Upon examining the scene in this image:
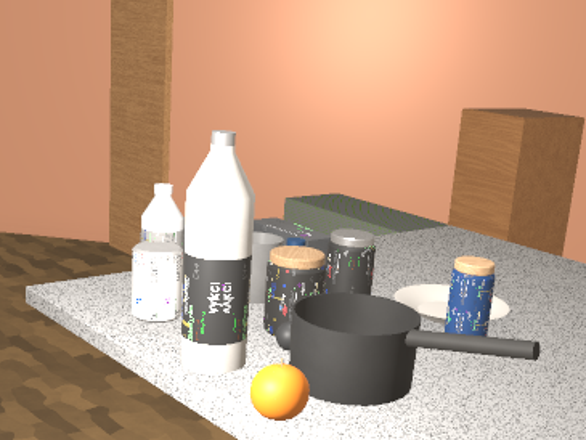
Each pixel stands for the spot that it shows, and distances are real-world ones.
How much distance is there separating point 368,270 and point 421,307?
0.118m

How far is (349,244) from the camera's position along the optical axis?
4.536 feet

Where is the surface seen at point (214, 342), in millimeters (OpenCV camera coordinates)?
(-102, 160, 1098)

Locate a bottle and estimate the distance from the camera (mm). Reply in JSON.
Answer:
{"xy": [217, 262], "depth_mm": 1075}

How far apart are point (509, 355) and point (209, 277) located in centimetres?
38.7

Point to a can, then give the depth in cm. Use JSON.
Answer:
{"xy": [156, 281], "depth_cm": 126.4}

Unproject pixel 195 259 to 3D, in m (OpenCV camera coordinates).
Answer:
(-0.124, 0.050, 1.083)

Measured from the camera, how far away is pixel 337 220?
297.2 centimetres

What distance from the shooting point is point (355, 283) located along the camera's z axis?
54.86 inches

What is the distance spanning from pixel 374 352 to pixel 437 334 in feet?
0.261

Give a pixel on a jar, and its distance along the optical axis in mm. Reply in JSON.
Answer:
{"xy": [291, 281], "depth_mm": 1222}

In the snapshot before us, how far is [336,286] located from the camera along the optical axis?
1401 millimetres

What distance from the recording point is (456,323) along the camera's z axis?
1255mm

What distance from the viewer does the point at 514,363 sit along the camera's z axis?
3.970 ft

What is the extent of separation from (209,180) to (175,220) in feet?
1.157

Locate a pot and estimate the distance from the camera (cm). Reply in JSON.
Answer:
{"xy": [373, 357], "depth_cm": 102.2}

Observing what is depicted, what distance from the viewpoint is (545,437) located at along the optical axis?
979 millimetres

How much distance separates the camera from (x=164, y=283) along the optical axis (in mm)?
1268
